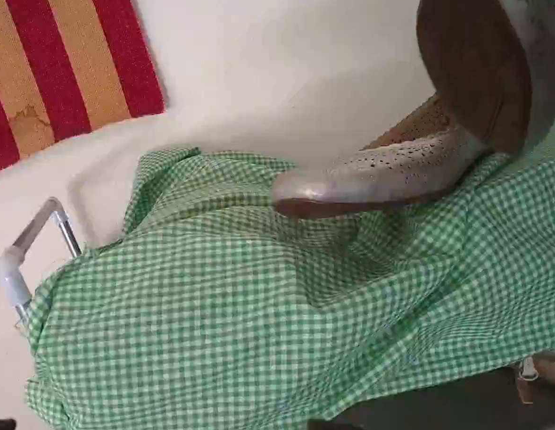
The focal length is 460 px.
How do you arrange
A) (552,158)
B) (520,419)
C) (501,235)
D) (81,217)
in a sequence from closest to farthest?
(501,235)
(552,158)
(520,419)
(81,217)

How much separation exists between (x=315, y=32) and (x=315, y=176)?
0.38 m

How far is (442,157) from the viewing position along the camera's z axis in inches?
13.21

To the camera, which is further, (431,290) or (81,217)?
(81,217)

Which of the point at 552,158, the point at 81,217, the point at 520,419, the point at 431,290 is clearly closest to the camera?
the point at 431,290

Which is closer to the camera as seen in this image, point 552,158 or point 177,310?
point 177,310

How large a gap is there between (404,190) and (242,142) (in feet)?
1.12

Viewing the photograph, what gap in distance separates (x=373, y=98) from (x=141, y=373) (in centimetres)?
52.1

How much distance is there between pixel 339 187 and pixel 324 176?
0.043 feet

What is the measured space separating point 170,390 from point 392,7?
23.18 inches

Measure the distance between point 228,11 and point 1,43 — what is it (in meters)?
0.28

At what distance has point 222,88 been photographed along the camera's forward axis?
613 millimetres

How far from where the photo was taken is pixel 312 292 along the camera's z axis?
11.43 inches

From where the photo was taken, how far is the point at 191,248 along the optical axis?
1.005ft

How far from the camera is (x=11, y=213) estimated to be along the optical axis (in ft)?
1.80

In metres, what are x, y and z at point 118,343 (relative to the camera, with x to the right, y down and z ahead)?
(-0.096, 0.078, 0.269)

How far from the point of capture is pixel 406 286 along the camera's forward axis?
0.999 feet

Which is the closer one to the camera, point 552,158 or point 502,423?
point 552,158

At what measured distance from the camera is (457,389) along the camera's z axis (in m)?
0.56

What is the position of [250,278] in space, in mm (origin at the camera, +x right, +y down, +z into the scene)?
(-14, 38, 293)

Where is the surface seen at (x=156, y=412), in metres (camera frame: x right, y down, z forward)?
(-0.073, 0.126, 0.273)

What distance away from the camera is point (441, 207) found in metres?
0.34

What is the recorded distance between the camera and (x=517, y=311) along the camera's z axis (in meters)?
0.33
